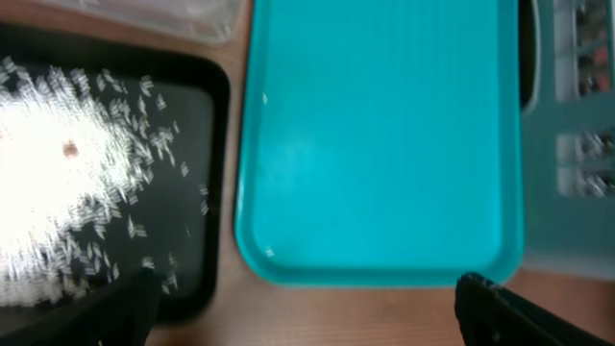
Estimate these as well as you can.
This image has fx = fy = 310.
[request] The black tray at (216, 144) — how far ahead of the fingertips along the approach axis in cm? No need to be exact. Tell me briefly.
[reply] 17 centimetres more.
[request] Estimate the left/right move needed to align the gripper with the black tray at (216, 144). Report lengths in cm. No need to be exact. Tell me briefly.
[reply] 8 centimetres to the left, approximately.
